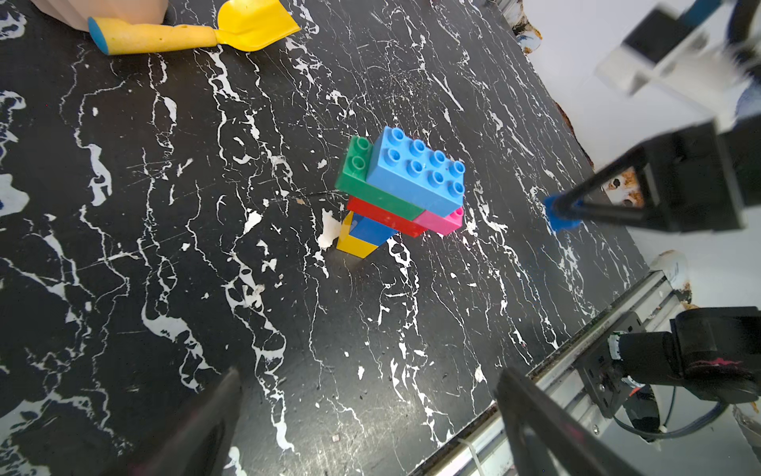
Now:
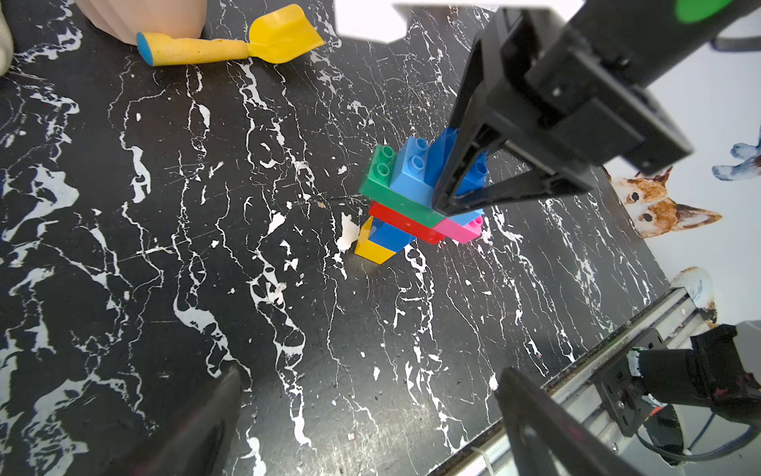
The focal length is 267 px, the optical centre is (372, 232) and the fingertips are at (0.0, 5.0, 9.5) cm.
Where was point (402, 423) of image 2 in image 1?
[388, 421]
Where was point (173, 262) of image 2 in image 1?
[140, 268]
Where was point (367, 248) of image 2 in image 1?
[348, 243]
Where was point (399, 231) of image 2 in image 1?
[380, 225]
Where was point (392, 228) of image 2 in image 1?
[373, 223]
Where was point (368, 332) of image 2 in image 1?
[351, 331]
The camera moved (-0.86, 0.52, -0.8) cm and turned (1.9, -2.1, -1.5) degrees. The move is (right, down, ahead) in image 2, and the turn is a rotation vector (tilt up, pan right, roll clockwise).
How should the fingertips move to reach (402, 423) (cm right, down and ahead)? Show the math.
In image 1: (388, 421)
Lens distortion: small
With the camera's turn undone = (388, 421) rotated by (-1.9, 2.1, 1.5) degrees = (393, 436)
Disparity in y = 436 - 423 = 13 px
Pixels from centre = 436 - 232 = 204 px
Depth = (focal length · move down - pixels from centre · move ahead) / disparity = (267 · 0.52 - 204 · (-0.8)) / 13 = (138.84 - (-163.2)) / 13 = 302.04 / 13 = 23.2 cm
Right of the camera ≈ 2.6 cm
Down from the camera ≈ 15.6 cm
From the fingertips = (right, down, depth) - fingertips = (2.6, 15.6, 23.2) - (0.0, 5.0, 9.5) = (2.6, 10.6, 13.7) cm
Would the fingertips close on that exact spot? no
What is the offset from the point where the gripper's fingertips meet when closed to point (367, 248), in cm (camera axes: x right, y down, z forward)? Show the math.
In image 1: (348, 243)
Lens distortion: small, but non-square pixels can throw off triangulation
Depth ≈ 26.5 cm
Right of the camera = (x - centre x) · depth / focal length = (367 - 372) · 26.5 / 267 = -0.5 cm
Down from the camera = (y - centre y) · depth / focal length = (248 - 232) · 26.5 / 267 = 1.6 cm
From the fingertips = (right, down, depth) - fingertips = (-0.5, 1.6, 26.5) - (0.0, 5.0, 9.5) = (-0.5, -3.4, 17.0) cm
Would the fingertips close on that exact spot? no
